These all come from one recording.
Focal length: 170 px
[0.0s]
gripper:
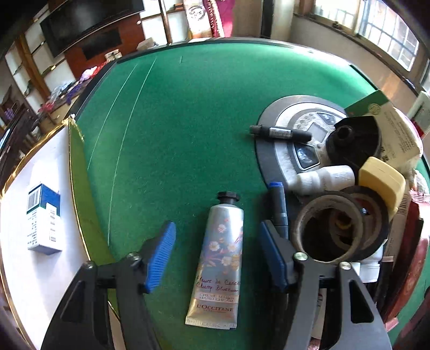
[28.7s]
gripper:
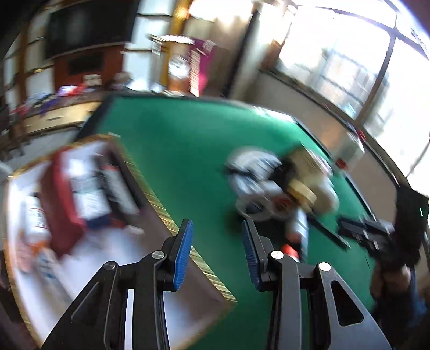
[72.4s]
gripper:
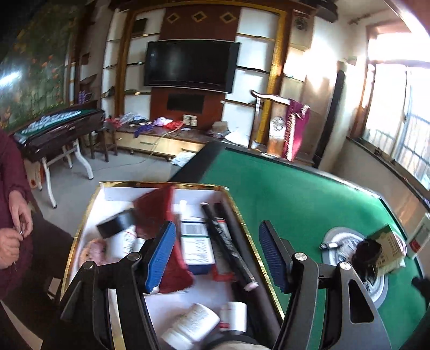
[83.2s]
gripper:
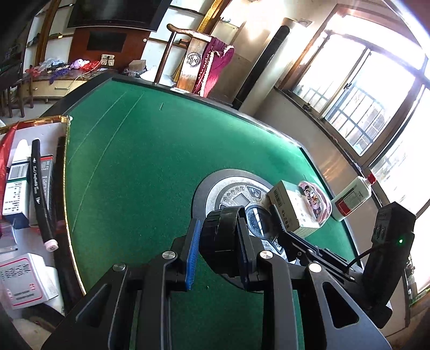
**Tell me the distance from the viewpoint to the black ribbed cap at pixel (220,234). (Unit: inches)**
4.2

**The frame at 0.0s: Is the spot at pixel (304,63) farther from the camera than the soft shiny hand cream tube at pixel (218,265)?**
yes

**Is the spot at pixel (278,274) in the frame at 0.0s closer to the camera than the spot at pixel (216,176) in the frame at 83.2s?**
yes

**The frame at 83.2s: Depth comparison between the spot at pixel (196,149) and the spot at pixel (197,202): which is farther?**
spot at pixel (196,149)

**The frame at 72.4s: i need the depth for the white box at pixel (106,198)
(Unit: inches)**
8.8

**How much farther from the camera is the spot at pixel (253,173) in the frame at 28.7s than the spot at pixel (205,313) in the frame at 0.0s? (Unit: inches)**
9.7

